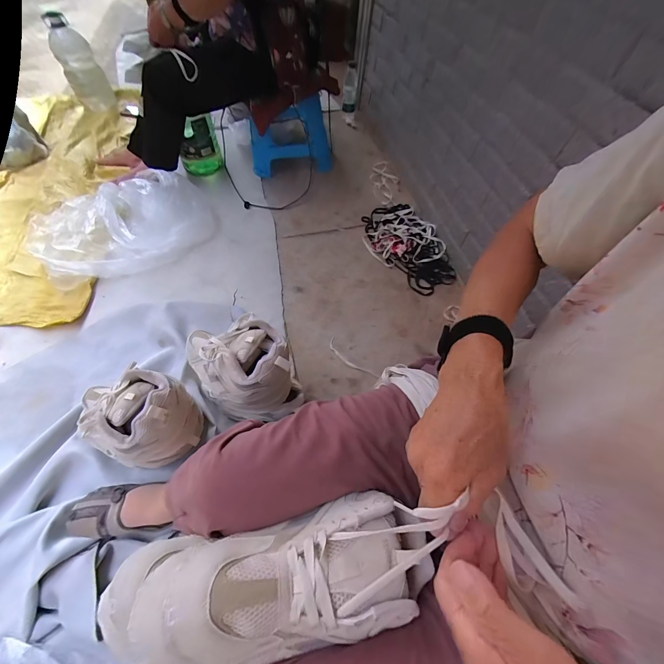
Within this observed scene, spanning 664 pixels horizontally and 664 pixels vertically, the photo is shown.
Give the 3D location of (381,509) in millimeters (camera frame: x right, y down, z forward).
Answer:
(45, 162, 285)

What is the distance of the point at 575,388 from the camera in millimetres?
239

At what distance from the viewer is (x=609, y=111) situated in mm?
512

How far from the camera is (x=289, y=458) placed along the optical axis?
29.6cm

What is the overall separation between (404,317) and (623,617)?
0.754m

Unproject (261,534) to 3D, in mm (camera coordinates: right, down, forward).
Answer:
(-64, 183, 282)

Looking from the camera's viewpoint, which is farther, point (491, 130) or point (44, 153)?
point (44, 153)

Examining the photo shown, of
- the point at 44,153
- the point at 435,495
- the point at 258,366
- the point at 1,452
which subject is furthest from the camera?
the point at 44,153

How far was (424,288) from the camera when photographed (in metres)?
1.001

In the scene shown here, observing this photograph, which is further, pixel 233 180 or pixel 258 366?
pixel 233 180

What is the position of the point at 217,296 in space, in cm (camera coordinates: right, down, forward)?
(-34.4, -10.8, 93.6)

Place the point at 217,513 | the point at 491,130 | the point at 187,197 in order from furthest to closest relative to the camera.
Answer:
the point at 187,197 > the point at 491,130 > the point at 217,513

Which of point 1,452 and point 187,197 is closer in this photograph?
point 1,452

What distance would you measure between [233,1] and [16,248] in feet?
3.262

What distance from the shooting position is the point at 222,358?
0.509 metres

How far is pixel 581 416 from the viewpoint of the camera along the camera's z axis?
0.222 meters

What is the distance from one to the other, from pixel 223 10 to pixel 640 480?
4.362 feet

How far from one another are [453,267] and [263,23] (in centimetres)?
91.1

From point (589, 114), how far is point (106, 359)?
1168mm

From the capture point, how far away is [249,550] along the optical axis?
0.865 feet

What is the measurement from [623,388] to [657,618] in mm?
150

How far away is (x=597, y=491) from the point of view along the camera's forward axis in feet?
0.723

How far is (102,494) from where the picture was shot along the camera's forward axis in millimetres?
561
